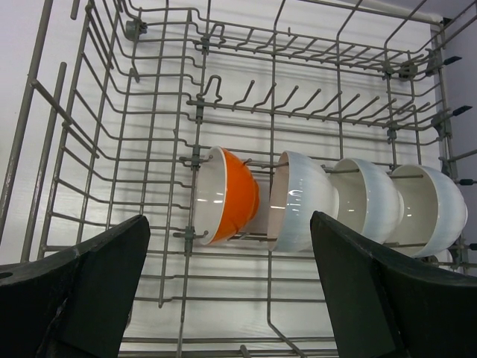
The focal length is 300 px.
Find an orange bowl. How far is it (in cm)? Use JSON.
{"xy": [227, 195], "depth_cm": 30.0}
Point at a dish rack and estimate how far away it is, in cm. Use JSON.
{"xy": [201, 101], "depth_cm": 41.8}
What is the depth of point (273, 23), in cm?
49.3
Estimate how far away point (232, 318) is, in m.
0.393
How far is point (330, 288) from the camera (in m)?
0.119
